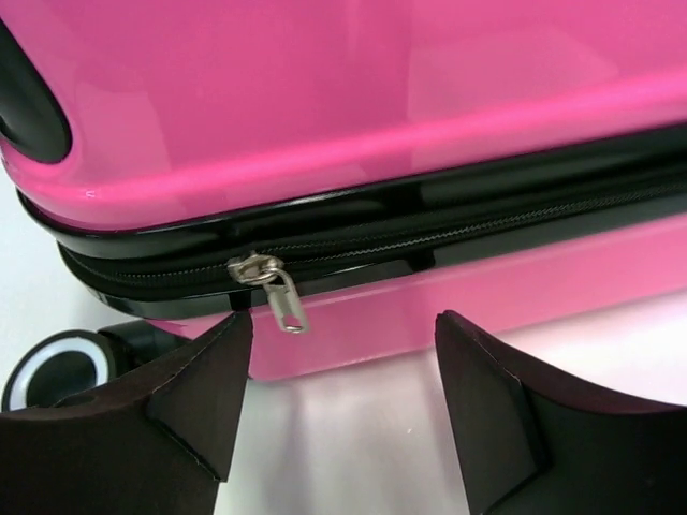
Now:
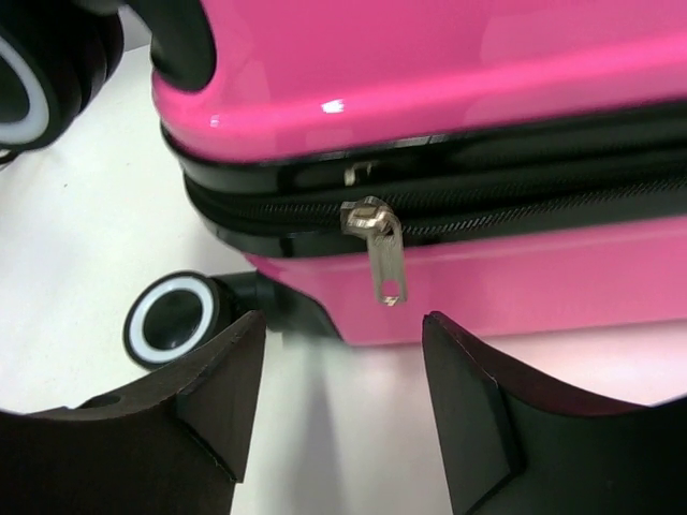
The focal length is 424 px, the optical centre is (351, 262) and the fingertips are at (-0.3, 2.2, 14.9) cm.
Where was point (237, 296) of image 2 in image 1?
[133, 347]
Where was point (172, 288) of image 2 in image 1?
[54, 352]
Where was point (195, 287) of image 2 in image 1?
[82, 346]
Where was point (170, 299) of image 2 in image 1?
[54, 363]
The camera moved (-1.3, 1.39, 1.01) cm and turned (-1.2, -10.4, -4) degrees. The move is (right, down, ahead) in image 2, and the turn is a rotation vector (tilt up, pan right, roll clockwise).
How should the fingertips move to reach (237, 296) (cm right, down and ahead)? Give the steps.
In image 1: (133, 347)
Lens distortion: small
Without the rotation = (133, 347) rotated by (1.2, 10.4, 4) degrees = (219, 320)
Disparity in y = 320 − 296 = 24 px
Pixels from centre = 320 − 262 = 58 px
Depth = (focal length × move down − pixels from centre × move ahead) ÷ disparity = (424 × 1.39 − 58 × 1.01) ÷ 24 = (589.36 − 58.58) ÷ 24 = 530.78 ÷ 24 = 22.1 cm
Right of the camera = (x − centre x) × depth ÷ focal length = (237 − 351) × 22.1 ÷ 424 = -5.9 cm
Down from the camera = (y − centre y) × depth ÷ focal length = (296 − 262) × 22.1 ÷ 424 = 1.8 cm
From the fingertips = (right, down, depth) − fingertips = (-5.9, 1.8, 22.1) − (-0.3, 2.2, 14.9) = (-5.6, -0.4, 7.2) cm
Would closing now pinch that exact spot? no
